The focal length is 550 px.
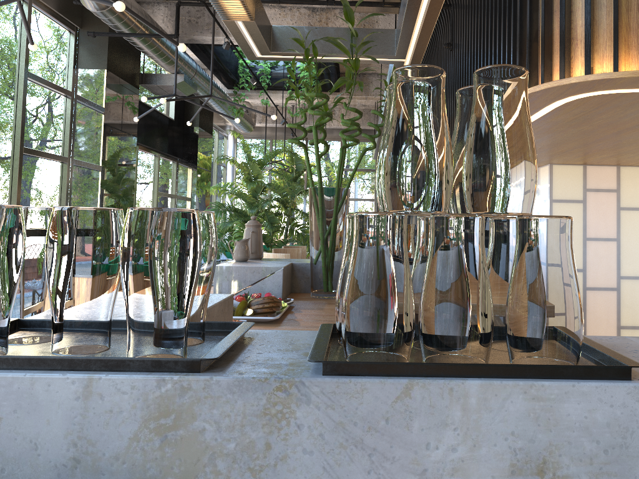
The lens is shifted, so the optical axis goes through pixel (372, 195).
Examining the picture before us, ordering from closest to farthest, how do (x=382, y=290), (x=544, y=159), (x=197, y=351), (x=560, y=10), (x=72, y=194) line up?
(x=382, y=290) → (x=197, y=351) → (x=560, y=10) → (x=544, y=159) → (x=72, y=194)

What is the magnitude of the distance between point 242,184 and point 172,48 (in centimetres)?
449

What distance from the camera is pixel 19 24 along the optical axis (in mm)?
5850

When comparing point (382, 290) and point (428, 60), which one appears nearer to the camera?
point (382, 290)

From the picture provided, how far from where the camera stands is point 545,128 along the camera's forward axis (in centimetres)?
347

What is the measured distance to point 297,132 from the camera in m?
15.1

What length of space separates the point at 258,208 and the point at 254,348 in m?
10.1

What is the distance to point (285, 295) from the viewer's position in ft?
8.43

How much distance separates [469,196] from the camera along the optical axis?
774 mm

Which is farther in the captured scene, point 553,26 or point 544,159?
point 544,159

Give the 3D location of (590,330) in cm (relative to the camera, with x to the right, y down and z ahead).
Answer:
(205, 127, 519)

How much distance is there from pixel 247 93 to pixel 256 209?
232 centimetres

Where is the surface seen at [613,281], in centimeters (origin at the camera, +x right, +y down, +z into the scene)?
(228, 82, 523)

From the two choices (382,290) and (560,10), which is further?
(560,10)

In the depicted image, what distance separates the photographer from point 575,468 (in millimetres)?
688

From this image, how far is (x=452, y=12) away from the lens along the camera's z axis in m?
4.76

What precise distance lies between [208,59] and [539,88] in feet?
24.7

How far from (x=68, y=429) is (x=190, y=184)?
10.7 metres

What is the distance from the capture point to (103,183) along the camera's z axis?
6917mm

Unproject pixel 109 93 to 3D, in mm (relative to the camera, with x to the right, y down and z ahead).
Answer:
(-3327, -1283, 7008)

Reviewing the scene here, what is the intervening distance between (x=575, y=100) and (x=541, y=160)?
241 centimetres

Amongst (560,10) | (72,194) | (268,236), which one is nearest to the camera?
(560,10)

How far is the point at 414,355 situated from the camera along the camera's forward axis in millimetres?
812
